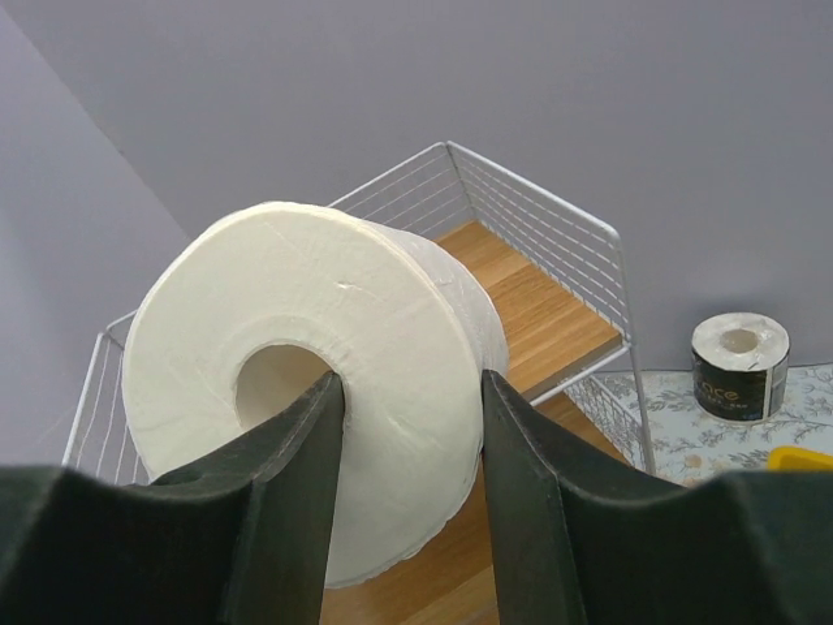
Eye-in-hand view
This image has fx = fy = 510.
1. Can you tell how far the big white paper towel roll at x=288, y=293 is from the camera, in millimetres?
~139 millimetres
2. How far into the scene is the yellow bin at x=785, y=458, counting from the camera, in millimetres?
~529 millimetres
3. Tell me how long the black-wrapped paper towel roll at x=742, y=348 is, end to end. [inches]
~5.3 inches
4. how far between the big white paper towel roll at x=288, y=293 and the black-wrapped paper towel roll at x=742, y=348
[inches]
~24.7 inches
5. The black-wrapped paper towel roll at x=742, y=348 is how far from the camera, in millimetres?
~601 millimetres
